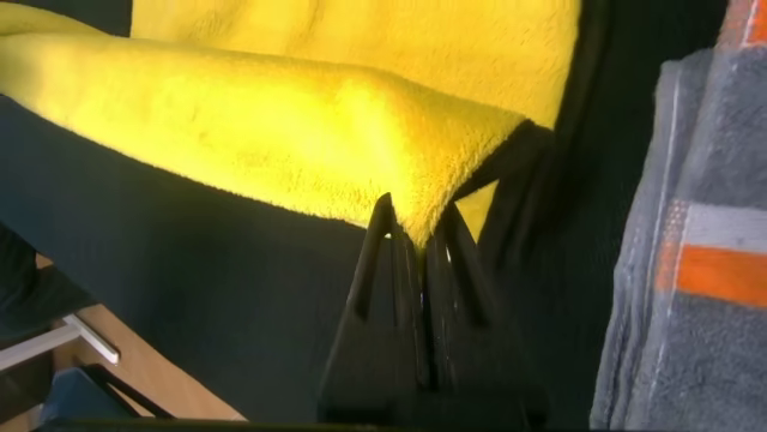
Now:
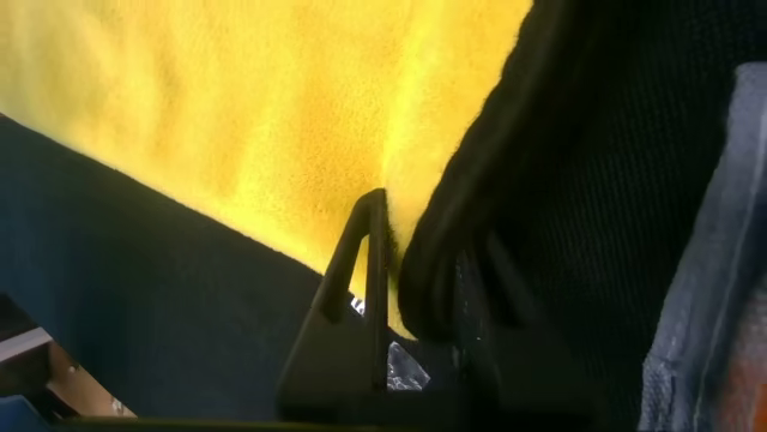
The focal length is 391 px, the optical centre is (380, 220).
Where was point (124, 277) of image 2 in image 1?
[189, 252]
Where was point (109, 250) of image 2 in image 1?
[177, 229]
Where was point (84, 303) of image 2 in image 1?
[150, 278]
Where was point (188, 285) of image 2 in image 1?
[250, 252]
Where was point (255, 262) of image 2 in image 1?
[311, 227]
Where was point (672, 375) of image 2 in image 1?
[631, 276]
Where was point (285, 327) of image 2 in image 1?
[336, 278]
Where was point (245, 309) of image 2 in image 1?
[300, 267]
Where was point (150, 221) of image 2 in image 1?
[217, 201]
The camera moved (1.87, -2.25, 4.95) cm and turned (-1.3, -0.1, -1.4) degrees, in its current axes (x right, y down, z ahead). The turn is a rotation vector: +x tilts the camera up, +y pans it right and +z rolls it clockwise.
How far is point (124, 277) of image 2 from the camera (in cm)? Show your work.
Same point in image 1: (189, 252)
Lens distortion: small
Corrected for the turn = (189, 252) rotated by (1.3, 0.1, 1.4) degrees = (190, 238)
Disparity in x = 190 - 124 = 66 px
Pixels from centre = 190 - 380 = -190 px
Depth = (focal length * move right - pixels from centre * move ahead) / disparity = (391 * 1.87 - (-190) * 4.95) / 66 = (731.17 - (-940.5)) / 66 = 1671.67 / 66 = 25.3 cm
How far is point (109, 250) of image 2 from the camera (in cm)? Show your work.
Same point in image 1: (177, 229)
Lens distortion: small
Corrected for the turn = (177, 229) rotated by (1.3, 0.1, 1.4) degrees = (178, 215)
Disparity in x = 178 - 109 = 69 px
Pixels from centre = 178 - 380 = -202 px
Depth = (focal length * move right - pixels from centre * move ahead) / disparity = (391 * 1.87 - (-202) * 4.95) / 69 = (731.17 - (-999.9)) / 69 = 1731.07 / 69 = 25.1 cm
